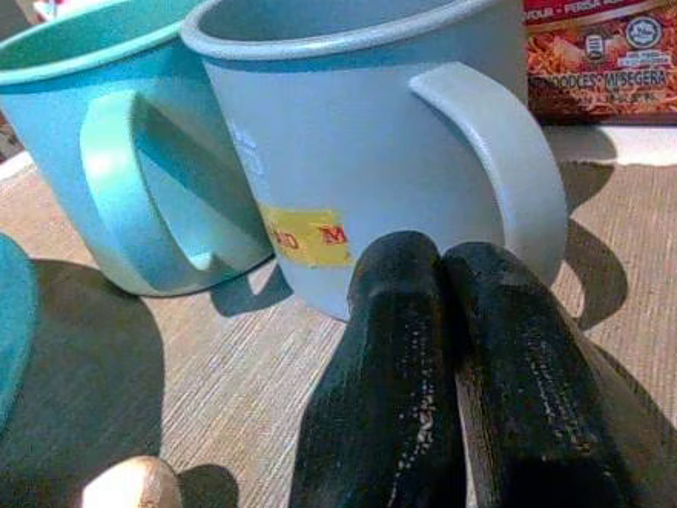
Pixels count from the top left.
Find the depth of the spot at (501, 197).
100 millimetres, roughly.
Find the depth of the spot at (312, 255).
152 millimetres, roughly.
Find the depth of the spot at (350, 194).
132 millimetres, roughly.
